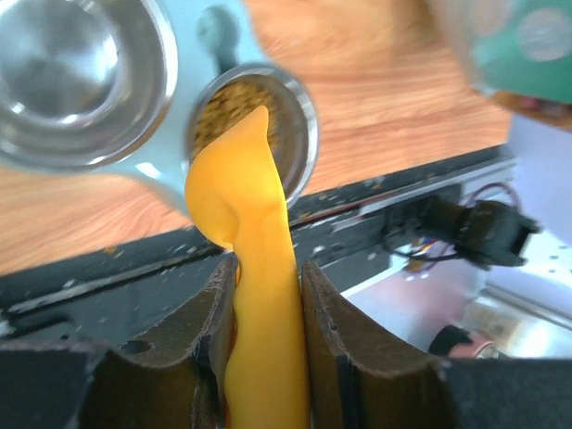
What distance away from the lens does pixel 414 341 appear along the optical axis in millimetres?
752

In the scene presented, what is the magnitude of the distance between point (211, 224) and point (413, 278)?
562mm

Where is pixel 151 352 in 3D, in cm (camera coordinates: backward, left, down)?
(-6.7, 2.3, 2.4)

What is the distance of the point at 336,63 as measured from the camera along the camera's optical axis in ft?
1.41

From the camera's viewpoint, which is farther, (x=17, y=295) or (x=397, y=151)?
(x=397, y=151)

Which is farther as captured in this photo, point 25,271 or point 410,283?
point 410,283

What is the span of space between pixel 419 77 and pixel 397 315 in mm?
381

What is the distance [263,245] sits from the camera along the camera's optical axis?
0.489 feet

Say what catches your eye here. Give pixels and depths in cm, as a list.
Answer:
- kibble bowl [296, 123]: 36.6 cm
- scoop [245, 207]: 16.6 cm

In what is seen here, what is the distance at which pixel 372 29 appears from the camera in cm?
45.0

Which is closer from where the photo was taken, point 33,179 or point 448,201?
point 33,179

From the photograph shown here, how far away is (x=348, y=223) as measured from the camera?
0.52 meters

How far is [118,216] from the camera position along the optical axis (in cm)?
32.6

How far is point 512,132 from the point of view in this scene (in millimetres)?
803

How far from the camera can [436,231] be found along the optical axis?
0.60 meters

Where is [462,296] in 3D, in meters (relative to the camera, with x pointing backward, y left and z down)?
(-0.830, -0.362, 0.168)

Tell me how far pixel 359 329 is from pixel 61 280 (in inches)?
12.41

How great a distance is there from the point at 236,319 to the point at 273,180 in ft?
0.25
